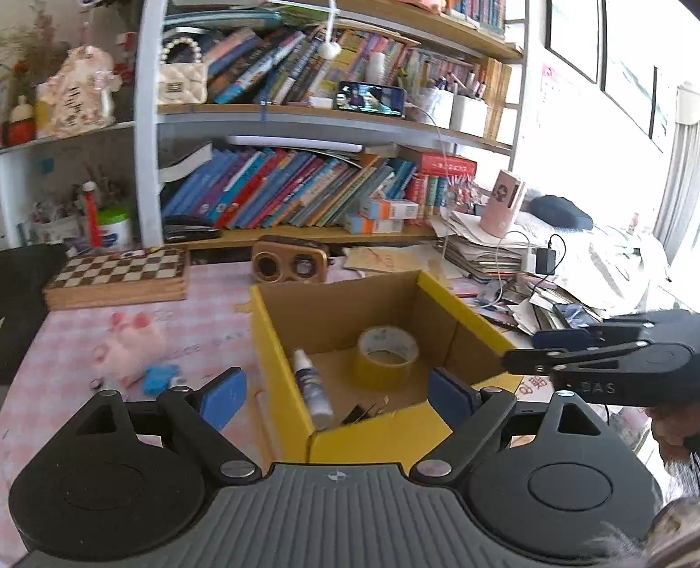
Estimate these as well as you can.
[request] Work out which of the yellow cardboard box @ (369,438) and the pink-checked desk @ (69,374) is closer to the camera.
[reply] Going with the yellow cardboard box.
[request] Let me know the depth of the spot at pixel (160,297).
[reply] Close to 50.8 centimetres.
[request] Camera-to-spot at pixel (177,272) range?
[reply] Roughly 52.4 centimetres.
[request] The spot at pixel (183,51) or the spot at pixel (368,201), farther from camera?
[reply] The spot at pixel (368,201) is more distant.
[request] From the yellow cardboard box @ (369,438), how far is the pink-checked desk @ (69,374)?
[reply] approx 40.8 centimetres
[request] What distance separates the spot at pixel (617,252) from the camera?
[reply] It's 155.5 centimetres away.
